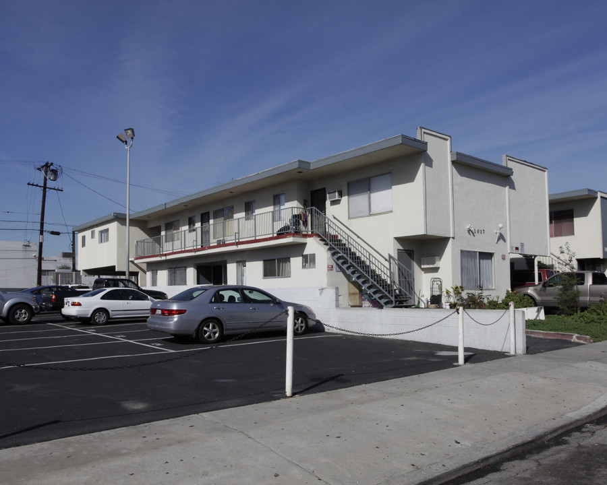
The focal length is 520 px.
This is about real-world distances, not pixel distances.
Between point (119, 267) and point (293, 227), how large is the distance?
60.1ft

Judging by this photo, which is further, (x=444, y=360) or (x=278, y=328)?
(x=278, y=328)

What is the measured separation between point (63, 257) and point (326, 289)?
197 feet

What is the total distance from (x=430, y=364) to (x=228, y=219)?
1650cm

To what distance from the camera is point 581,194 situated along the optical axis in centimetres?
2653

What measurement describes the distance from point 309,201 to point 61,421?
17305mm

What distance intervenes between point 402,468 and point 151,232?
109 ft

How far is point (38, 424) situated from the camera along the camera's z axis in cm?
620

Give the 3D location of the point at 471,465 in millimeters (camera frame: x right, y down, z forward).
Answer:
(1668, 2216, 5164)

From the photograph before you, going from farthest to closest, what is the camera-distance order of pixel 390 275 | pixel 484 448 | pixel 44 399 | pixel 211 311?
1. pixel 390 275
2. pixel 211 311
3. pixel 44 399
4. pixel 484 448

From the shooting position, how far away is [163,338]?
47.0ft

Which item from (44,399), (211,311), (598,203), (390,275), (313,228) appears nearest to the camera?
(44,399)

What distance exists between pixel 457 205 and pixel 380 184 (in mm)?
2974

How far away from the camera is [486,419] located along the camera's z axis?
21.7ft

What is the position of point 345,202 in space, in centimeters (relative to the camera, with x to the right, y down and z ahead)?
(169, -160, 2083)

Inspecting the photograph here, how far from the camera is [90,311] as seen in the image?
730 inches

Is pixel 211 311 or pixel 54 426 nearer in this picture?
pixel 54 426

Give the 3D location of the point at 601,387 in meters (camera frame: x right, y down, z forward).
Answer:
(4.90, 2.39, 8.58)

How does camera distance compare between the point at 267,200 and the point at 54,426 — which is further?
the point at 267,200

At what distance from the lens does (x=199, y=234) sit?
28.6 m

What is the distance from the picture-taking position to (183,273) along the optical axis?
2908cm

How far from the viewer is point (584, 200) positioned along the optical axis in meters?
27.7

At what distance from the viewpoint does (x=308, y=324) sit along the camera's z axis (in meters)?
16.0
